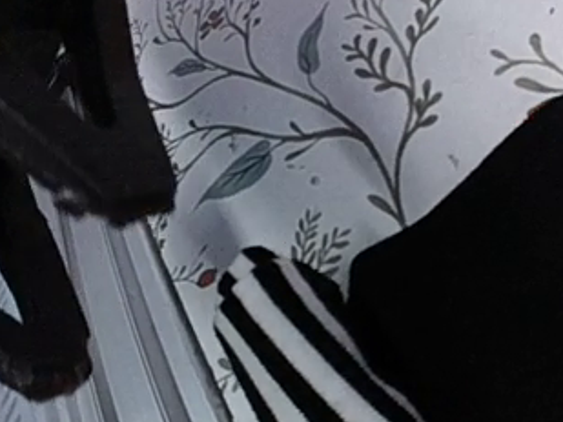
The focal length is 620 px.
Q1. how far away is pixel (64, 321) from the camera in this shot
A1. Maybe 12.1 cm.

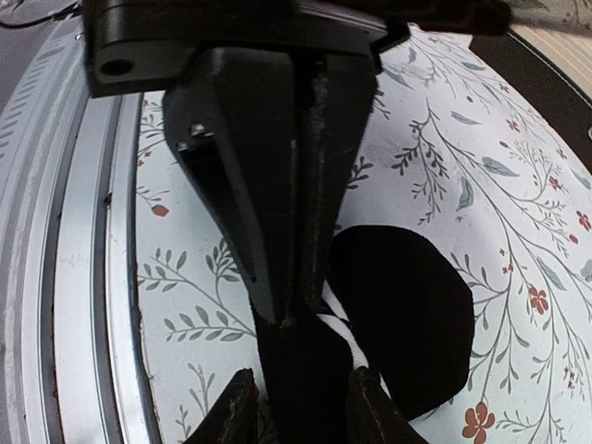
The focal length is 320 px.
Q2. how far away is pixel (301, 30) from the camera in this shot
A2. Maybe 6.6 cm.

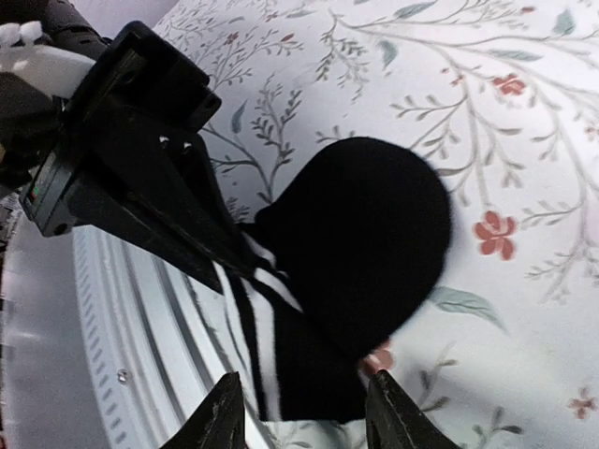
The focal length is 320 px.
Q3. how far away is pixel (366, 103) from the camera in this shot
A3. Maybe 15.3 cm.

